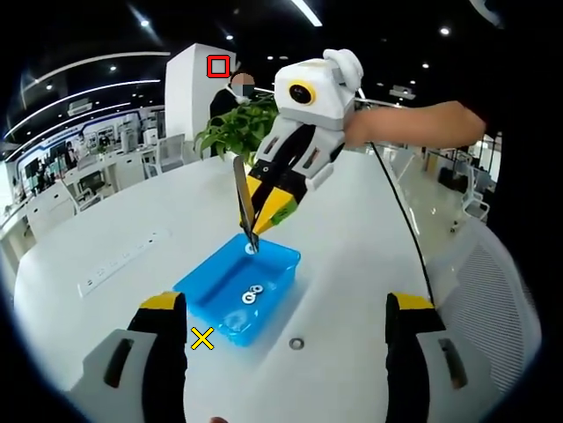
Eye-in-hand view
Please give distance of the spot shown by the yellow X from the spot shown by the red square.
377.8 cm.
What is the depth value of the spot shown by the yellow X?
18.9 cm.
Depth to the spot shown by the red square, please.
245.5 cm.
